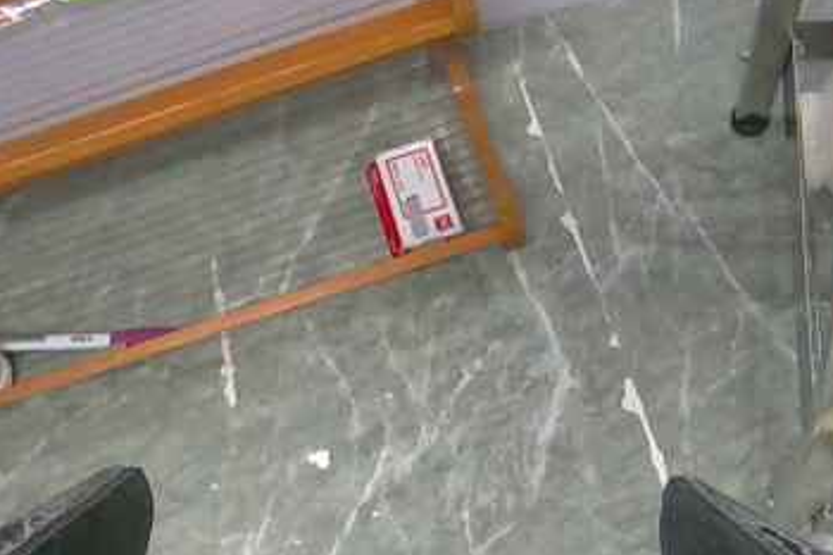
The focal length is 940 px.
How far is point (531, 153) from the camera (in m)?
0.59
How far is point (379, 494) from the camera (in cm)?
52.1
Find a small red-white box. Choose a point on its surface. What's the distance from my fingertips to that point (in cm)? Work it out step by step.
Where the fingertips would meet: at (416, 493), depth: about 14.9 cm
Small red-white box: at (408, 184), depth: about 56.6 cm
Ahead = object depth - fingertip depth = 56.6 - 14.9 = 41.7 cm
Right of the fingertips: about -0.2 cm
Down from the fingertips: about -13.4 cm
Total distance = sqrt(ahead^2 + right^2 + down^2) = sqrt(41.7^2 + (-0.2)^2 + (-13.4)^2) = 43.8 cm
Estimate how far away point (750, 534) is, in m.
0.12
